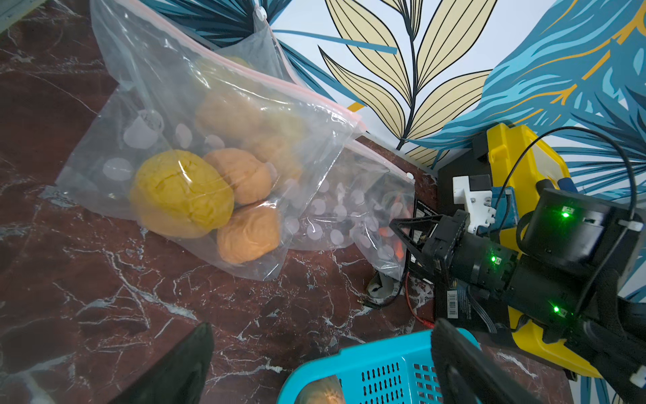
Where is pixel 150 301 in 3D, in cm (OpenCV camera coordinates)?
(-18.5, 10.2, 24.4)

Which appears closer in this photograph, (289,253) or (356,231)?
(289,253)

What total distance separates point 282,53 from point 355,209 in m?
0.276

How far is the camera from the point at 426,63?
0.381m

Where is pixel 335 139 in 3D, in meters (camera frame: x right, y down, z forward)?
(0.016, -0.067, 0.263)

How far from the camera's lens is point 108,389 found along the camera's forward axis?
21.0cm

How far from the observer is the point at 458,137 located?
0.492 m

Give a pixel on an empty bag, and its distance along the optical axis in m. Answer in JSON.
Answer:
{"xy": [350, 203], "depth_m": 0.403}

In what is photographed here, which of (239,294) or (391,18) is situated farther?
(391,18)

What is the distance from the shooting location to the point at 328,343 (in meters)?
0.310

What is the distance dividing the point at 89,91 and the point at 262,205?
0.267 metres

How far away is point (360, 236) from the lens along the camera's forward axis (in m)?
0.386

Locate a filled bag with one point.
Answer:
[167, 104]

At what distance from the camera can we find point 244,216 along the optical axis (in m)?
0.240

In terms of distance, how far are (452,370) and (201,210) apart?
0.201 m

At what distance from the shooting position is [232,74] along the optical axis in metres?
0.219

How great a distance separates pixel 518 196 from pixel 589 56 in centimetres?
21.6

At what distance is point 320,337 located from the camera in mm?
308

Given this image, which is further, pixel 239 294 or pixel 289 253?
pixel 289 253
